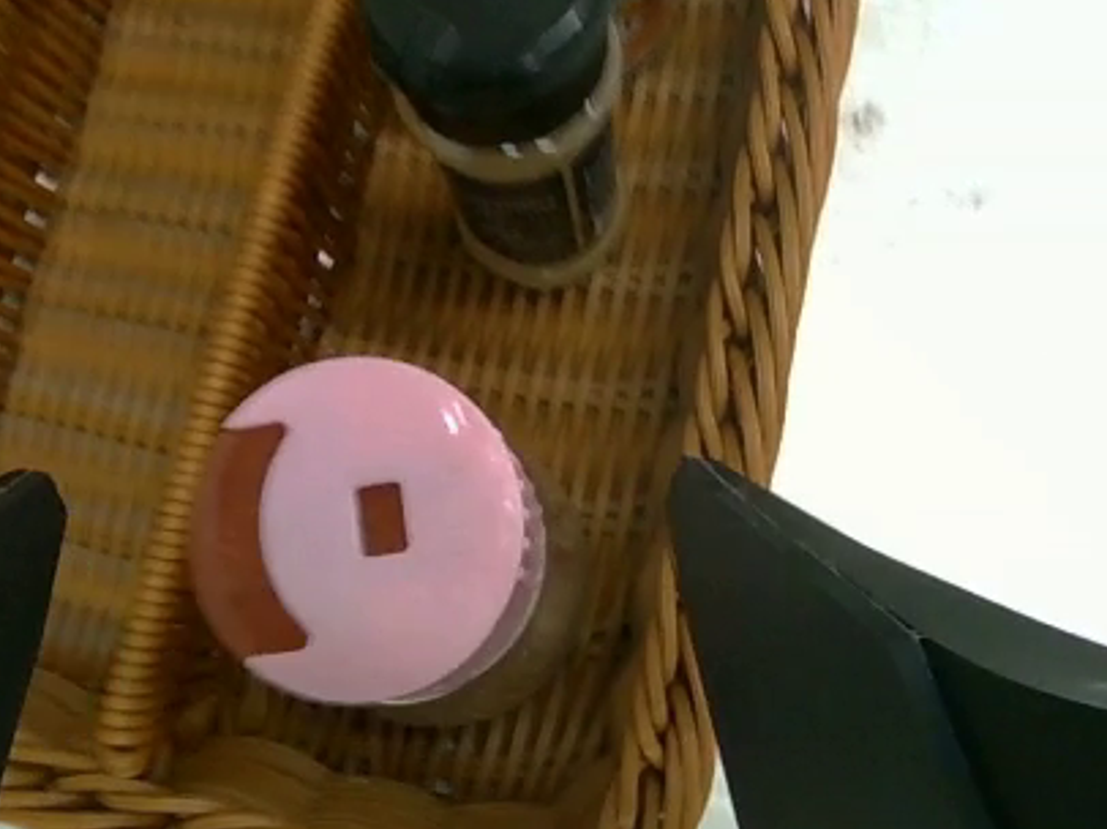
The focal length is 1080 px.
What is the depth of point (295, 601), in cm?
16.5
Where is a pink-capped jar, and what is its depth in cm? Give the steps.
Pixel: (383, 560)
Opposite edges: (361, 705), (430, 374)
Apparent size = sqrt((430 - 361)**2 + (705 - 374)**2) = 338 px
Physical size ~ 5.1 cm
Depth = focal length * physical size / apparent size = 1080 * 5.1 / 338 = 16.3 cm
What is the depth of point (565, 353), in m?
0.26
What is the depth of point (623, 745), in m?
0.19
